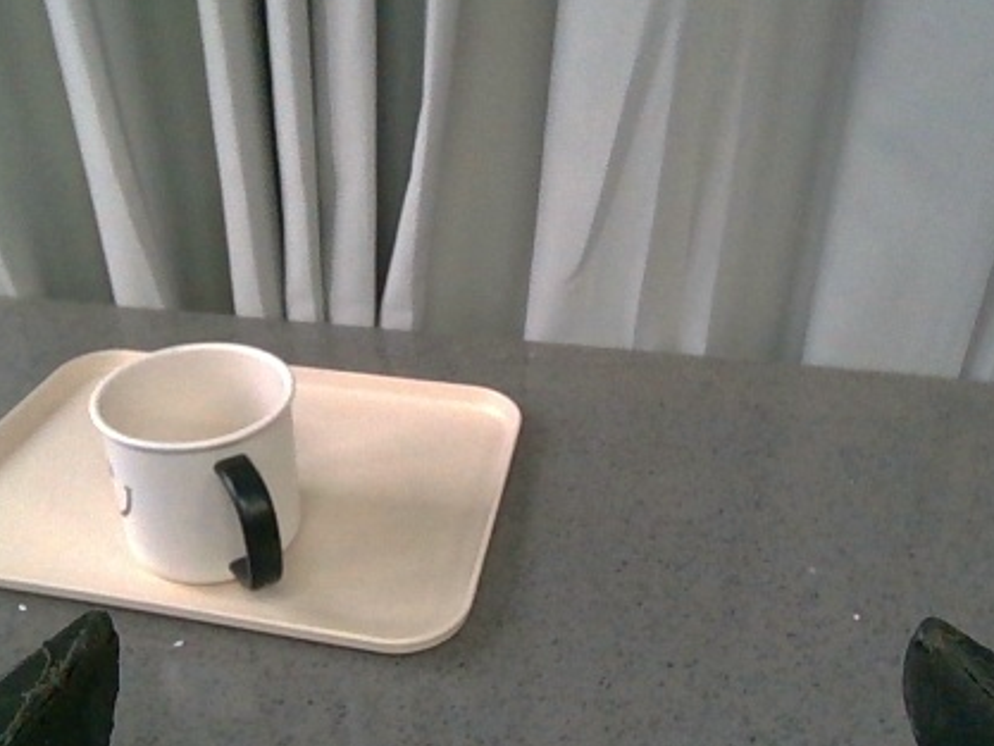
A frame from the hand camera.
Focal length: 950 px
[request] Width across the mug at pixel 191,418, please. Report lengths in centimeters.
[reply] about 8 centimeters
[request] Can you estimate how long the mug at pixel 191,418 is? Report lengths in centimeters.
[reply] about 12 centimeters
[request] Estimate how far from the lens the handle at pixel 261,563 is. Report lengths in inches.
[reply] about 17 inches
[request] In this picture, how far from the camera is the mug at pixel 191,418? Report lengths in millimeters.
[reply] about 493 millimeters
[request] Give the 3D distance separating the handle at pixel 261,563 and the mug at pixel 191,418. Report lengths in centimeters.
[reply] about 11 centimeters
